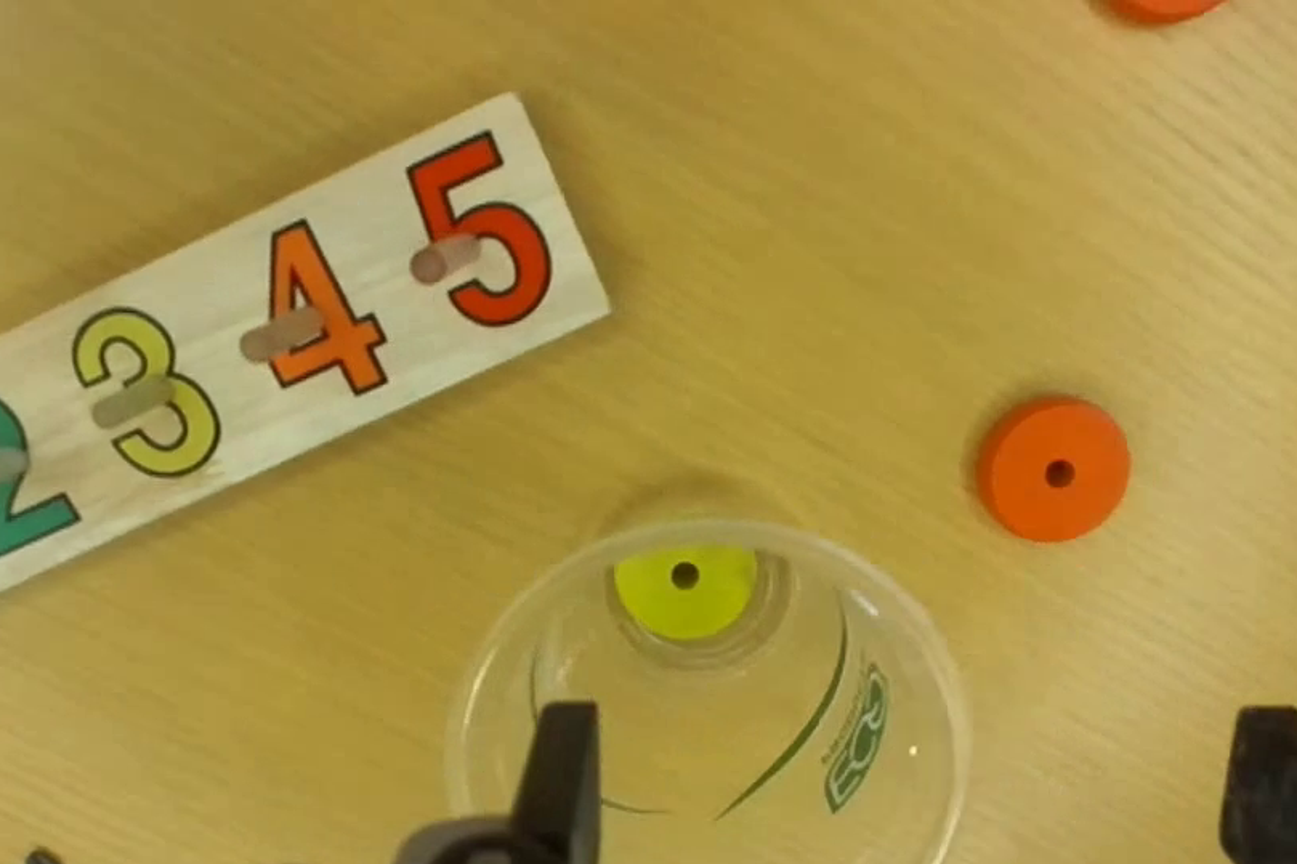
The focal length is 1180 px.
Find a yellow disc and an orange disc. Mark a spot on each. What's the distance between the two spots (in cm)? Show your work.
Yellow disc: pixel (686, 587), depth ~ 31.4 cm
Orange disc: pixel (1057, 462), depth ~ 30.2 cm
Offset in the image plane ~ 10.1 cm
Depth offset = 31.4 - 30.2 = 1.2 cm
Straight-line distance = sqrt(offset in the image plane**2 + depth offset**2) = sqrt(10.1**2 + 1.2**2) = 10.2 cm
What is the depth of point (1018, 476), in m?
0.300
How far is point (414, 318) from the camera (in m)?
0.281
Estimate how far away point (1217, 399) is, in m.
0.304
